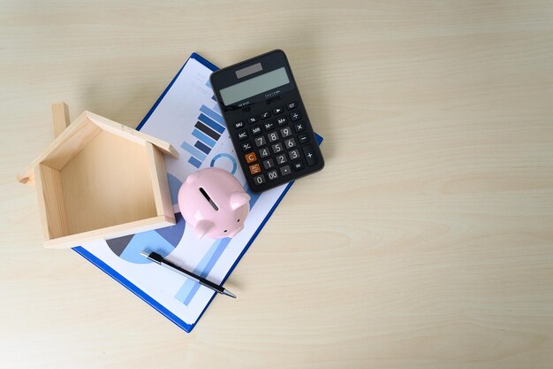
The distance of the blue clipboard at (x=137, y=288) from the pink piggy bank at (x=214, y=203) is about 19 cm.
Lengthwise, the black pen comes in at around 14 cm.
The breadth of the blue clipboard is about 23 cm.
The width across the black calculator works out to 11 cm.
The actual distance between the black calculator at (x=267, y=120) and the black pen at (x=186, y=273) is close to 23 cm.
